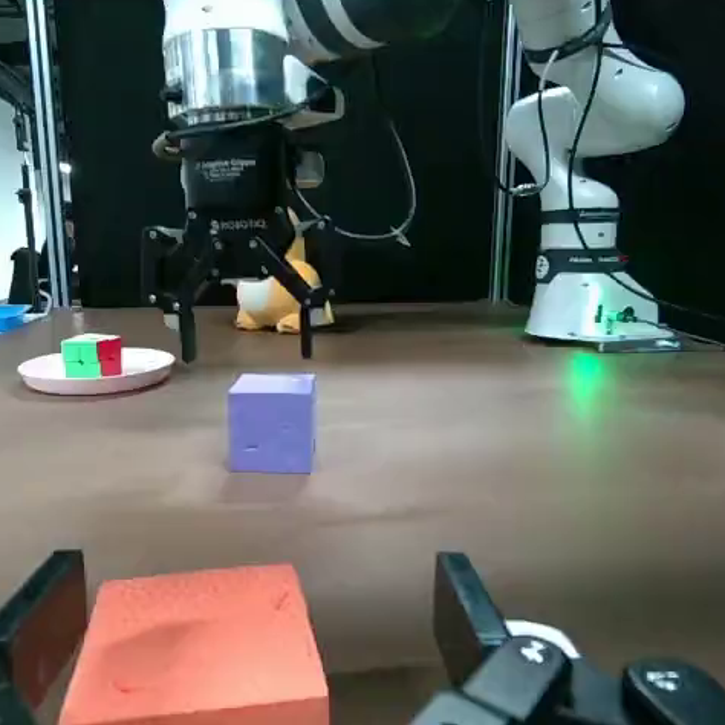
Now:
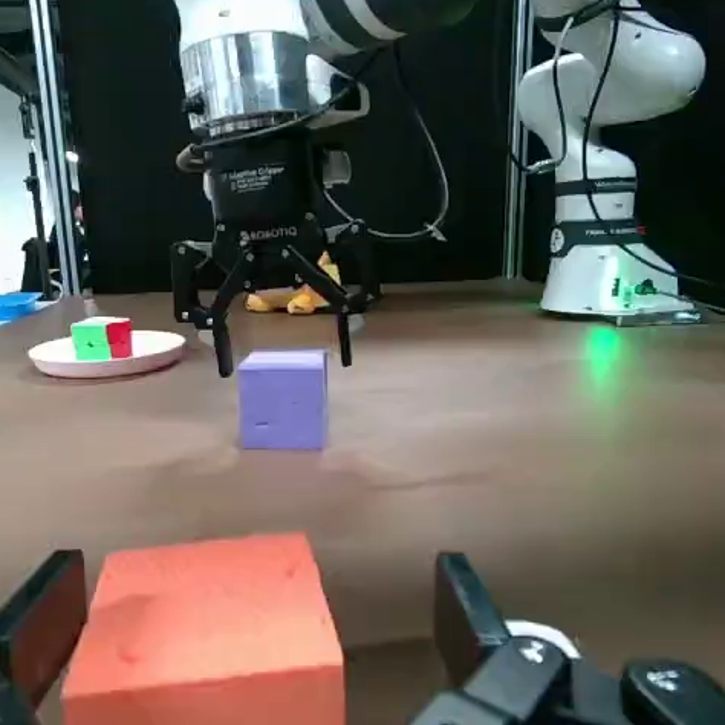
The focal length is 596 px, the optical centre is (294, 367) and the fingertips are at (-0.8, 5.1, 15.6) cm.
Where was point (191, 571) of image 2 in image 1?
[183, 600]
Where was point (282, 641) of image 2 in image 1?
[270, 674]
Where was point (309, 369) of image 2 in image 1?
[299, 393]
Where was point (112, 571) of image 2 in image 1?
[106, 599]
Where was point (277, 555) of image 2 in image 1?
[266, 587]
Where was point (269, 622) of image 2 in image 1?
[258, 655]
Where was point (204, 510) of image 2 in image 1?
[195, 533]
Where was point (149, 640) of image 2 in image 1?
[142, 670]
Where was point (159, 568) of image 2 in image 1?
[152, 597]
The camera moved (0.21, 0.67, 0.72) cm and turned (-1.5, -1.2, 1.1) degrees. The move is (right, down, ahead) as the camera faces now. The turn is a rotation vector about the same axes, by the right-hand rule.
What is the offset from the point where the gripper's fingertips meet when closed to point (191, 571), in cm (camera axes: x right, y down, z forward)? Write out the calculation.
Match in image 1: (183, 600)
Lens distortion: small, but there's too little parallax to triangulate reliably
Estimated depth ≈ 16.8 cm
Right of the camera = (x - centre x) · depth / focal length = (191 - 294) · 16.8 / 596 = -2.9 cm
Down from the camera = (y - centre y) · depth / focal length = (571 - 367) · 16.8 / 596 = 5.8 cm
From the fingertips = (right, down, depth) - fingertips = (-2.9, 5.8, 16.8) - (-0.8, 5.1, 15.6) = (-2.1, 0.7, 1.2) cm
Between the fingers? maybe
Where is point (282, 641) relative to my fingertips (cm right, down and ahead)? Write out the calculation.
Match in image 1: (270, 674)
Lens distortion: small
Without the rotation = (270, 674) rotated by (1.5, 1.2, -1.1) degrees = (288, 655)
Disparity in y = 655 - 641 = 14 px
Pixels from centre = 655 - 367 = 288 px
Depth = (focal length · move down - pixels from centre · move ahead) / disparity = (596 · 0.67 - 288 · 0.72) / 14 = (399.32 - 207.36) / 14 = 191.96 / 14 = 13.7 cm
Right of the camera = (x - centre x) · depth / focal length = (282 - 294) · 13.7 / 596 = -0.3 cm
Down from the camera = (y - centre y) · depth / focal length = (641 - 367) · 13.7 / 596 = 6.3 cm
From the fingertips = (right, down, depth) - fingertips = (-0.3, 6.3, 13.7) - (-0.8, 5.1, 15.6) = (0.5, 1.2, -1.9) cm
Between the fingers? maybe
